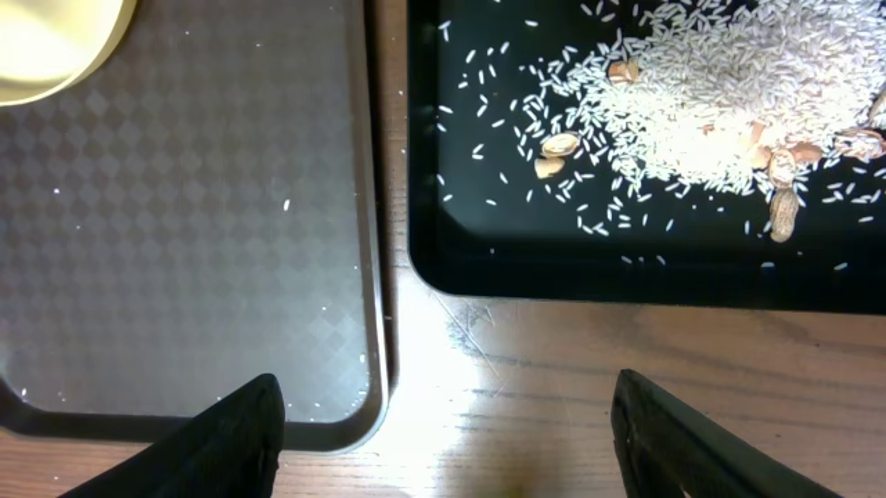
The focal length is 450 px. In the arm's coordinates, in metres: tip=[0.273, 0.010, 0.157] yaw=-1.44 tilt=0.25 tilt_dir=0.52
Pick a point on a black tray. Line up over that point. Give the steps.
Black tray: pixel (512, 249)
Where the gripper would land: (468, 250)
Gap right in the image ≈ 0.025 m
Gap up in the image ≈ 0.001 m
Image right, in the arm's axes = (cos(yaw), sin(yaw)) = (cos(-1.44), sin(-1.44)) = (0.130, -0.991)
Image up, in the arm's axes = (-sin(yaw), cos(yaw)) = (0.991, 0.130)
Move = gap right × image right + gap up × image up = 0.025 × (0.130, -0.991) + 0.001 × (0.991, 0.130) = (0.004, -0.025) m
New position = tip + move = (0.273, 0.010) + (0.004, -0.025) = (0.277, -0.015) m
Length of the move = √(0.004² + (-0.025)²) = 0.025 m
Lined up to begin with (within 0.02 m)? 0.025 ≥ 0.02, so no
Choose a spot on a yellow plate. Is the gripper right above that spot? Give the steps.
Yellow plate: pixel (60, 33)
Where the gripper would land: (468, 250)
Gap right in the image ≈ -0.232 m
Gap up in the image ≈ 0.120 m
Image right, in the arm's axes = (cos(yaw), sin(yaw)) = (cos(-1.44), sin(-1.44)) = (0.130, -0.991)
Image up, in the arm's axes = (-sin(yaw), cos(yaw)) = (0.991, 0.130)
Move = gap right × image right + gap up × image up = -0.232 × (0.130, -0.991) + 0.120 × (0.991, 0.130) = (0.089, 0.246) m
New position = tip + move = (0.273, 0.010) + (0.089, 0.246) = (0.362, 0.256) m
Length of the move = √(0.089² + 0.246²) = 0.262 m
Lined up (within 0.02 m)? 0.262 ≥ 0.02, so no
